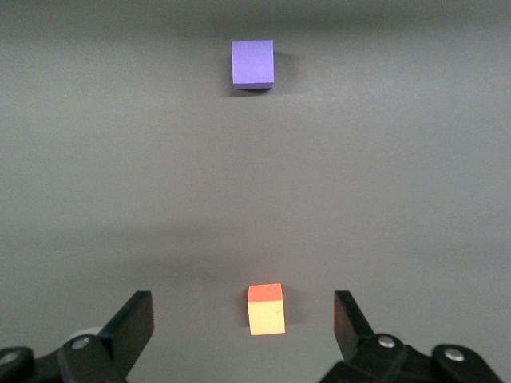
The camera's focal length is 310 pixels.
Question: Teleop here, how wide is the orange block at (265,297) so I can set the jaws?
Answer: around 2.3 inches

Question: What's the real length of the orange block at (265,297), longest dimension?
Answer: around 3.2 inches

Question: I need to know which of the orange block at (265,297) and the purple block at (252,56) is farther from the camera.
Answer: the orange block

